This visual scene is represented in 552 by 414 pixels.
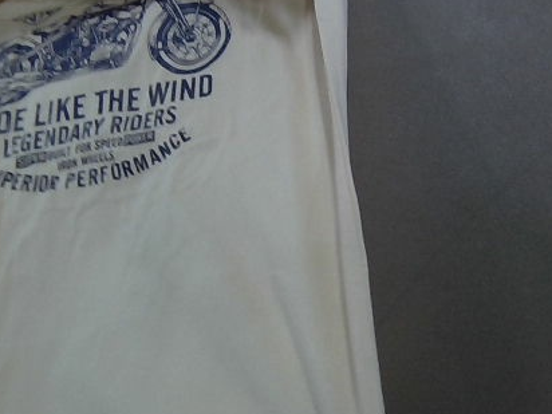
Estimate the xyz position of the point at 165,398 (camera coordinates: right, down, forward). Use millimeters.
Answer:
(-54, 94, 312)

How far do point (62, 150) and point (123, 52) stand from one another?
2.83 inches

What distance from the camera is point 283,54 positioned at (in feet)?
1.218

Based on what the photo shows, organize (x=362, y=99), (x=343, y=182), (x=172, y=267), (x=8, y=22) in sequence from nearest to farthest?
(x=343, y=182) < (x=172, y=267) < (x=362, y=99) < (x=8, y=22)

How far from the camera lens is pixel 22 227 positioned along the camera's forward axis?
37.5cm

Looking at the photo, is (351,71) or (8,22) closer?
(351,71)

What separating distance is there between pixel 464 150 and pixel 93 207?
21.2cm

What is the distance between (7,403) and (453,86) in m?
0.295

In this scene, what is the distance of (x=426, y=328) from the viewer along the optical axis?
0.991 feet

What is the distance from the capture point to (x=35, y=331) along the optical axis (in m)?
0.349

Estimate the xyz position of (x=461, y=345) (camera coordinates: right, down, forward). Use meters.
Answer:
(0.090, 0.067, 0.295)

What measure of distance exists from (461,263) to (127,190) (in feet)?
0.624

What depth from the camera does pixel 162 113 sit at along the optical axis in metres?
0.373

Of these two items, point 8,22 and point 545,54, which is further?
point 8,22

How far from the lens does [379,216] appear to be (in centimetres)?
33.0

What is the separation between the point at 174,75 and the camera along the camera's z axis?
380 mm

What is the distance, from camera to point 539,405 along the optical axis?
27.6 centimetres

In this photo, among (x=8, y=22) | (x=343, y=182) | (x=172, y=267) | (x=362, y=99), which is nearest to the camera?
(x=343, y=182)

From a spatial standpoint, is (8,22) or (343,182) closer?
(343,182)

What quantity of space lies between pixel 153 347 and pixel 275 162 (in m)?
0.116

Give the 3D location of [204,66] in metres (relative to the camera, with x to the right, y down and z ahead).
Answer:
(-0.043, -0.085, 0.378)

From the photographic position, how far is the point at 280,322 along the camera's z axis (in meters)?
0.304

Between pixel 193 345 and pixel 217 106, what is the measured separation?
0.138 meters
